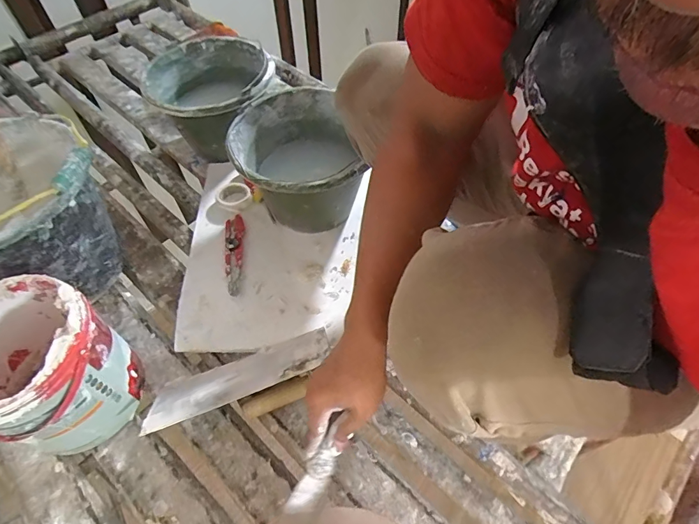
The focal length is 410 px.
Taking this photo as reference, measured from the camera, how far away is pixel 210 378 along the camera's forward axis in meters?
0.599

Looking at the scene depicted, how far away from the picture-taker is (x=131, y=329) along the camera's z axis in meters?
0.676

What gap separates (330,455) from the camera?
0.457 metres

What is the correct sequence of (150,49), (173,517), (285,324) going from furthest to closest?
1. (150,49)
2. (285,324)
3. (173,517)

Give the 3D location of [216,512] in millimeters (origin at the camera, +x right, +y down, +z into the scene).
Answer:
(-170, 321, 529)

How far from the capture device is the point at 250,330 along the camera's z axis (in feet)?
2.111

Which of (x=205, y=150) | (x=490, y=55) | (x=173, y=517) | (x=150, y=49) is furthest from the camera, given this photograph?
(x=150, y=49)

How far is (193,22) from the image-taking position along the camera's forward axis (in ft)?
3.973

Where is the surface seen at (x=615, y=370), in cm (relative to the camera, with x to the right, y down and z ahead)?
(14.4, 5.9, 22.4)

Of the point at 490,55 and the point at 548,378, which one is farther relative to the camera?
the point at 490,55

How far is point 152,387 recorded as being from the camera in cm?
61.5

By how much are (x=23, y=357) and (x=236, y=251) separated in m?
0.333

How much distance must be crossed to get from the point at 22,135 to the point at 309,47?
1808 mm

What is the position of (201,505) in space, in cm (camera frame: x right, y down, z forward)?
(-19.1, 31.4, 53.3)

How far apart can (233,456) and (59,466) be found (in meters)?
0.229

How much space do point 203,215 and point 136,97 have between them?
423mm

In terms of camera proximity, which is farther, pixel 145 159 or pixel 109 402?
pixel 145 159

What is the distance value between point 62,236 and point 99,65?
2.177 feet

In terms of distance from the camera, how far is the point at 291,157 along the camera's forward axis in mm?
771

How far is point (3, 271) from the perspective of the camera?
0.550 metres

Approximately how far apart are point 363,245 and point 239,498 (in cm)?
37.8

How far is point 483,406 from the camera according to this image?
268mm
